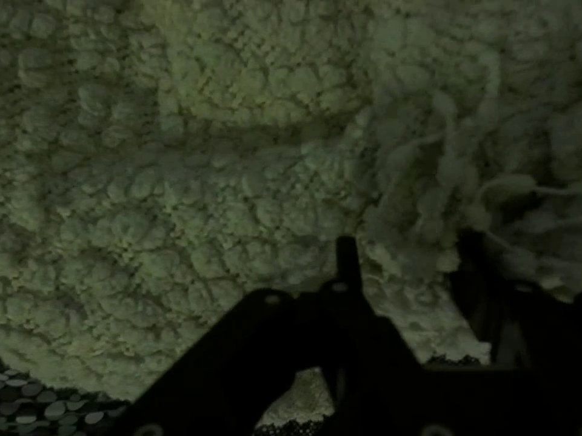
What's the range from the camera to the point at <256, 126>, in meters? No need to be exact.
0.19m or so.
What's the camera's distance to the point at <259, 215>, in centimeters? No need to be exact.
Estimated at 17cm.
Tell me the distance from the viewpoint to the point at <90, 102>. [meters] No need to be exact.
0.18m or so.
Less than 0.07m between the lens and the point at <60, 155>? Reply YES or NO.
NO.
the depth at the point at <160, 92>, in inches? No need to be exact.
That's 8in.
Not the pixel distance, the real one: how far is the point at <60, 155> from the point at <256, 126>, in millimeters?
Best guess: 77mm.
